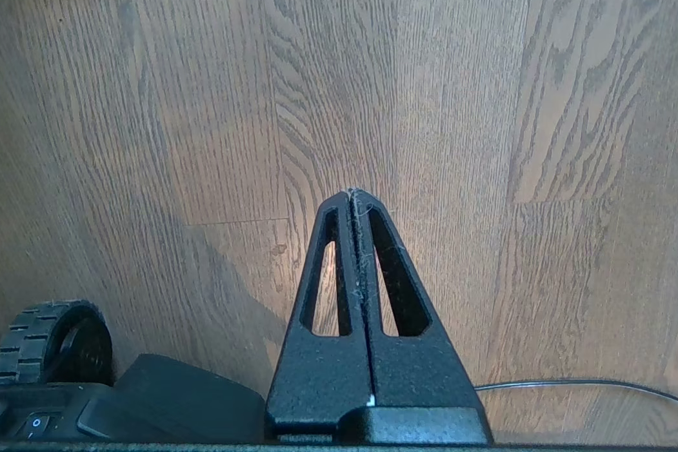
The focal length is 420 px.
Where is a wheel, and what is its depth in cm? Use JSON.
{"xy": [55, 343], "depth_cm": 44.3}
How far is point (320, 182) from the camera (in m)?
0.46
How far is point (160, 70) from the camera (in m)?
0.42
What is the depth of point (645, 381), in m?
0.57
